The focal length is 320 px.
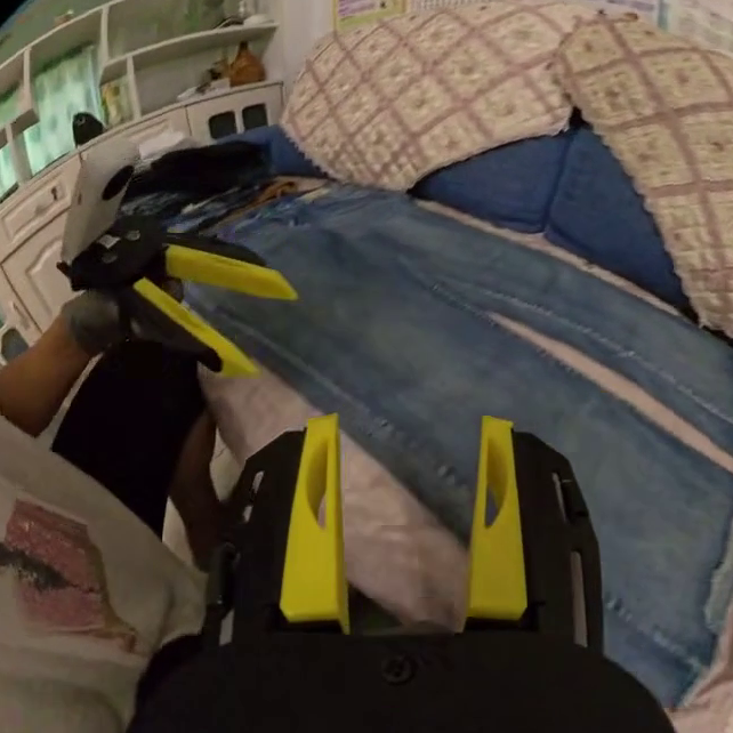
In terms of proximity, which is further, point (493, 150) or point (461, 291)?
point (493, 150)

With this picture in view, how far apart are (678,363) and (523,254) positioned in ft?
1.130

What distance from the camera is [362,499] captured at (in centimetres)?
28.3

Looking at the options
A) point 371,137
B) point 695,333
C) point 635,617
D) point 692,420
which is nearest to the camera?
point 635,617

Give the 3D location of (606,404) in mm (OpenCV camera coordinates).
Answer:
(281, 36, 308)

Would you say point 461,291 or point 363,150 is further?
point 363,150

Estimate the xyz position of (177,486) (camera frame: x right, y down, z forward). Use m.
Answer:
(-0.382, 0.218, 0.555)

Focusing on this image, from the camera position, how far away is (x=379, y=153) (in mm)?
771

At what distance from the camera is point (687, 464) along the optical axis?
237 millimetres

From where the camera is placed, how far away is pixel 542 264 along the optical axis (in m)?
0.535

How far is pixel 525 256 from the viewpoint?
554 mm

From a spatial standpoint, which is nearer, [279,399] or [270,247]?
[279,399]

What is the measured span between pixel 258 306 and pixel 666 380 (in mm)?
614

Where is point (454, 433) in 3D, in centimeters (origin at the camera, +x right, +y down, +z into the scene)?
(8.8, 6.6, 30.8)

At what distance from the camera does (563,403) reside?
318 mm

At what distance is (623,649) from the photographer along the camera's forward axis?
138 millimetres

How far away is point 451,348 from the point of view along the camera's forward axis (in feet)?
1.286

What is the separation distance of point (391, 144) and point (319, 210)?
0.253m

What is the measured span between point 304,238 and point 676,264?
0.700 meters

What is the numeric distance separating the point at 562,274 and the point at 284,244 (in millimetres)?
530

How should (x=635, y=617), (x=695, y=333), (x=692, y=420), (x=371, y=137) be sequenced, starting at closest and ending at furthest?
(x=635, y=617) → (x=692, y=420) → (x=695, y=333) → (x=371, y=137)

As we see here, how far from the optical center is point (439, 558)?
0.234 metres

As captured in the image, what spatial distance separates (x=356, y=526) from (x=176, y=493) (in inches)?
19.58
